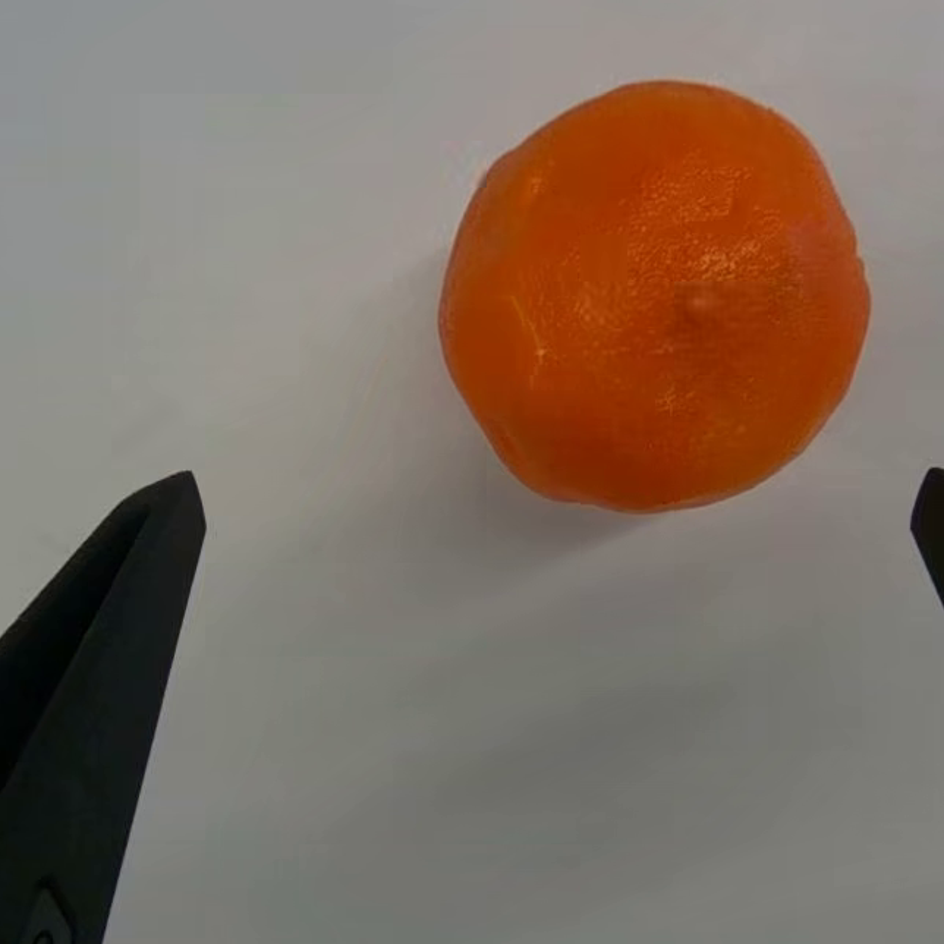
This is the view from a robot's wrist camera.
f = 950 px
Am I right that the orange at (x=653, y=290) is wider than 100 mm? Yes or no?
no
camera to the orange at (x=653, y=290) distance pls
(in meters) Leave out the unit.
0.140
